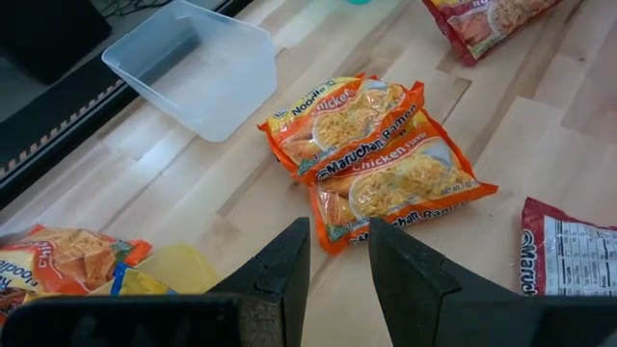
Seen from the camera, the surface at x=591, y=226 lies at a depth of 215 millimeters.
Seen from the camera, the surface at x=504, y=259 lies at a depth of 231 millimeters.
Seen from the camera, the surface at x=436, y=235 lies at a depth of 250 millimeters.
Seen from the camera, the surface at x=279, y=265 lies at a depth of 70 millimeters.
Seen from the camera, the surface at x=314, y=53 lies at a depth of 396 millimeters.
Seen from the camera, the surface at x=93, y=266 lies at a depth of 266 millimeters.
